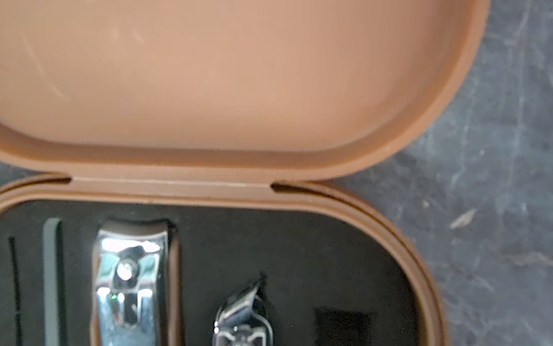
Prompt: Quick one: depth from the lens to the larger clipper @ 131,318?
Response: Approximately 88 mm.

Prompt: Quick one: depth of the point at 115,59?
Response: Approximately 77 mm.

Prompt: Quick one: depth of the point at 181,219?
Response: Approximately 89 mm.

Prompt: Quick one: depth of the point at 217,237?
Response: Approximately 89 mm.

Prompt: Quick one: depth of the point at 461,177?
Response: Approximately 99 mm.

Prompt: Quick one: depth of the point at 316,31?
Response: Approximately 75 mm.

